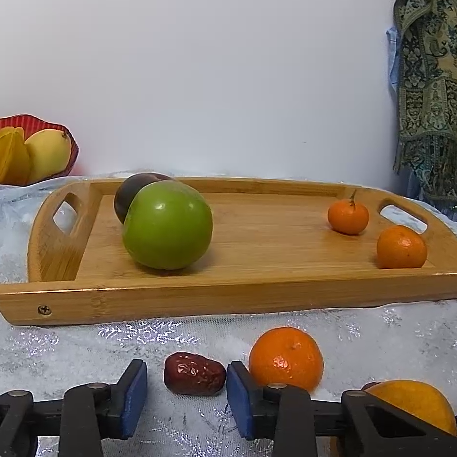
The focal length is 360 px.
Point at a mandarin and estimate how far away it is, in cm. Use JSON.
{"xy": [286, 360], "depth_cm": 15.7}
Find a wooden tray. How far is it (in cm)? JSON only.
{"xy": [240, 297], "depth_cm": 20.4}
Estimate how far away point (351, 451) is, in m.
0.075
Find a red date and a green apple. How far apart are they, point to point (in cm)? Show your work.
Red date: pixel (194, 381), depth ≈ 15.1 cm
Green apple: pixel (167, 225), depth ≈ 21.6 cm
Offset in the image plane ≈ 7.8 cm
Depth offset = 21.6 − 15.1 = 6.5 cm
Total distance = √(offset in the image plane² + depth offset²) = √(7.8² + 6.5²) = 10.2 cm
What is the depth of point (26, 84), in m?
0.572
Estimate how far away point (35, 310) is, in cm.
19.2
